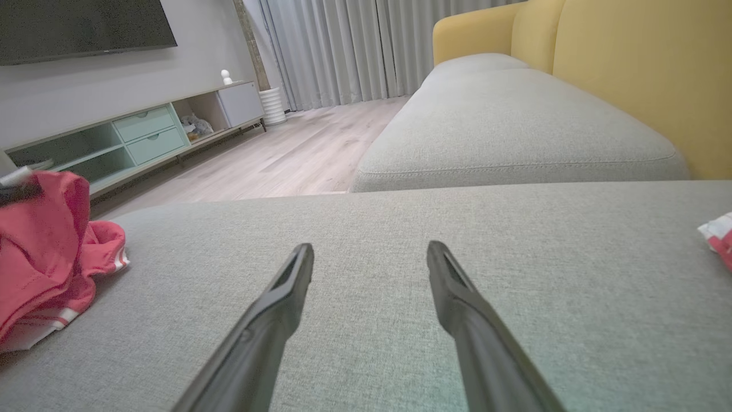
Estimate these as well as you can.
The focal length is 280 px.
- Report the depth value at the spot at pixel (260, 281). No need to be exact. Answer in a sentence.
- I'd say 9 inches.
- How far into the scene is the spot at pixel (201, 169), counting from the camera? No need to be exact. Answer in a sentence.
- It's about 82 inches away.
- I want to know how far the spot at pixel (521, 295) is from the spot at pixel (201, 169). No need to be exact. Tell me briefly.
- Around 94 inches, point to point.
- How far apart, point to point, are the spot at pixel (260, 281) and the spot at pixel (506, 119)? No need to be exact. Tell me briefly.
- Just about 21 inches.
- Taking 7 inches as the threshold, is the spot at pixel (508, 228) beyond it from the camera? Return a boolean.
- true
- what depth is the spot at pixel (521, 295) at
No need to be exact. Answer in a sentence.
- The depth is 7 inches.
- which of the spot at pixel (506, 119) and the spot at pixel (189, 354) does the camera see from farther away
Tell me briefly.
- Probably the spot at pixel (506, 119).
